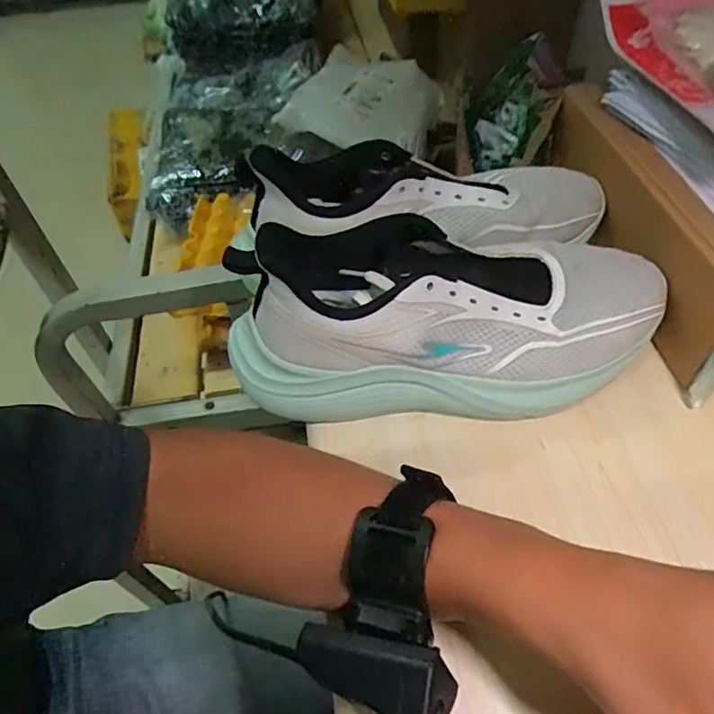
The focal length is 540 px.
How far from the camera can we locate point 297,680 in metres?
0.465

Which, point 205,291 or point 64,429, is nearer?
point 64,429

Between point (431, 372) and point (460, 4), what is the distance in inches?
43.05

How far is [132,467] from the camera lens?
0.316 metres

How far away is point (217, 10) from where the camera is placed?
1.426 meters

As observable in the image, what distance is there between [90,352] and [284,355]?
623mm

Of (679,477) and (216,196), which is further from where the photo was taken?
(216,196)

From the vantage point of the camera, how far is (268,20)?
138.2 cm

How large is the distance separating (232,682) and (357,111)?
90.5 centimetres

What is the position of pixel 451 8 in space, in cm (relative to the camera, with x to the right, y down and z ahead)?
(19.6, -72.1, 111.9)

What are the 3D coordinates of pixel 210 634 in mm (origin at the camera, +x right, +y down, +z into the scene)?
(-130, 246, 480)

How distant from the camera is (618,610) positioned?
205mm

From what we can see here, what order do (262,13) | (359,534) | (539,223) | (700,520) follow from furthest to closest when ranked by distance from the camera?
(262,13)
(539,223)
(700,520)
(359,534)

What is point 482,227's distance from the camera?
15.26 inches

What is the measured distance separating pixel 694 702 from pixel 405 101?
3.399 feet

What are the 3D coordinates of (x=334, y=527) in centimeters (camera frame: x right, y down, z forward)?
(-1.0, 8.1, 25.8)

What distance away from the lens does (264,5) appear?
1329 millimetres

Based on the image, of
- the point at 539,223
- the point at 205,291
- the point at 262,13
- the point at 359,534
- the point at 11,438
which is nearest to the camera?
the point at 359,534

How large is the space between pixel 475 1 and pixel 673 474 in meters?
1.162

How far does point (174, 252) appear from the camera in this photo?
39.61 inches

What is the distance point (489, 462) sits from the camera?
0.338m

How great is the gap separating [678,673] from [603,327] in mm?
196

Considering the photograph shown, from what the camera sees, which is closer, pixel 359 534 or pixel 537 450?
pixel 359 534
